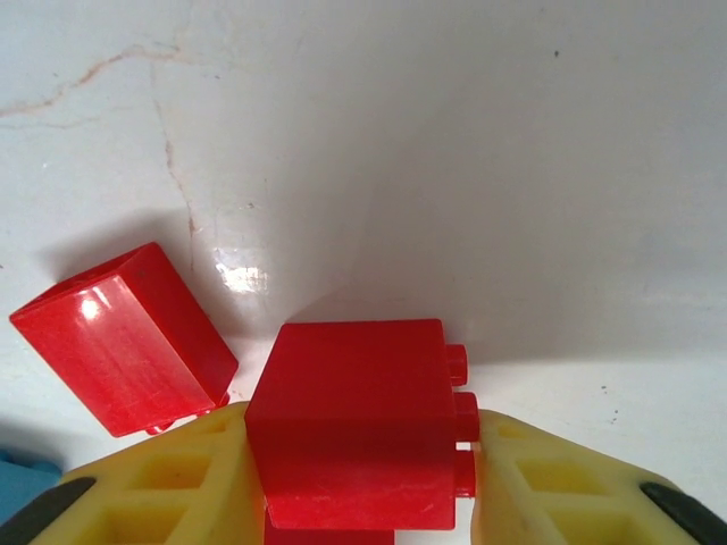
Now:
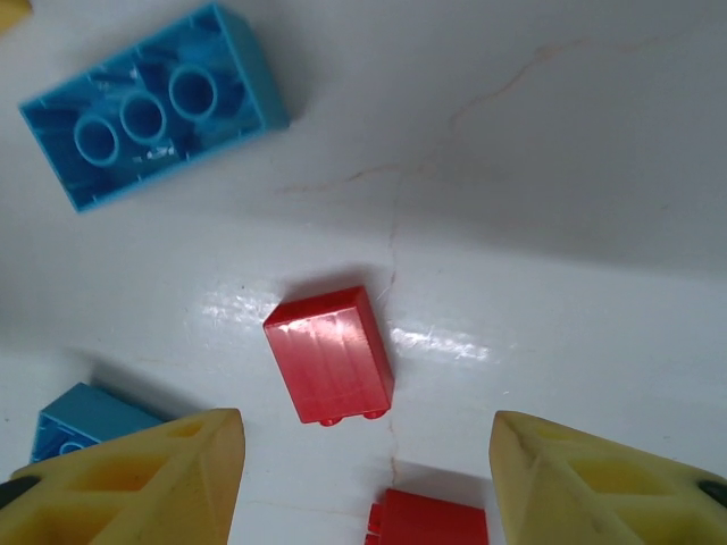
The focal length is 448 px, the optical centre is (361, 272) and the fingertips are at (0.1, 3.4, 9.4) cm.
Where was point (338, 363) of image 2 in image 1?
[127, 357]
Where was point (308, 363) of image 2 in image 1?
[90, 364]
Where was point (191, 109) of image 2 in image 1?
out of view
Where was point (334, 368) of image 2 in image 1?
[125, 364]
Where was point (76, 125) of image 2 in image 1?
out of view
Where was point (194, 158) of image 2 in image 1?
out of view
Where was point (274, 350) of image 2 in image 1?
[40, 352]
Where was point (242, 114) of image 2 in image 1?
out of view
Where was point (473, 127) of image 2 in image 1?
out of view
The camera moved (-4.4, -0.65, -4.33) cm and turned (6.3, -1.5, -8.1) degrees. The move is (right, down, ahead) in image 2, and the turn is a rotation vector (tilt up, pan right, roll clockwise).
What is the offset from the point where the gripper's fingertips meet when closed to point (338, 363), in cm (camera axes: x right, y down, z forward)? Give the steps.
Same point in image 1: (127, 357)
Lens distortion: small
Without the rotation = (127, 357) rotated by (-6.3, 1.5, 8.1) degrees = (123, 374)
Parallax in x = 123 - 338 = -215 px
Pixels from centre = 123 - 361 = -238 px
Depth = (focal length * move right - pixels from centre * move ahead) / parallax = (448 * (-4.4) - (-238) * (-4.33)) / (-215) = (-1971.2 - 1030.54) / (-215) = -3001.74 / (-215) = 14.0 cm
Right of the camera = (x - centre x) * depth / focal length = (338 - 361) * 14.0 / 448 = -0.7 cm
Down from the camera = (y - centre y) * depth / focal length = (363 - 272) * 14.0 / 448 = 2.8 cm
Offset = (right, down, depth) - fingertips = (-0.7, 2.8, 14.0) - (0.1, 3.4, 9.4) = (-0.8, -0.6, 4.6) cm
If I closed now, would that point be between the fingertips? no
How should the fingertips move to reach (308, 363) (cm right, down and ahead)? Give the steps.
Same point in image 1: (90, 364)
Lens distortion: small
Without the rotation = (90, 364) rotated by (-6.3, 1.5, 8.1) degrees = (86, 375)
Parallax in x = 86 - 308 = -222 px
Pixels from centre = 86 - 361 = -275 px
Depth = (focal length * move right - pixels from centre * move ahead) / parallax = (448 * (-4.4) - (-275) * (-4.33)) / (-222) = (-1971.2 - 1190.75) / (-222) = -3161.95 / (-222) = 14.2 cm
Right of the camera = (x - centre x) * depth / focal length = (308 - 361) * 14.2 / 448 = -1.7 cm
Down from the camera = (y - centre y) * depth / focal length = (363 - 272) * 14.2 / 448 = 2.9 cm
Offset = (right, down, depth) - fingertips = (-1.7, 2.9, 14.2) - (0.1, 3.4, 9.4) = (-1.8, -0.5, 4.8) cm
If I closed now, would that point be between the fingertips? no
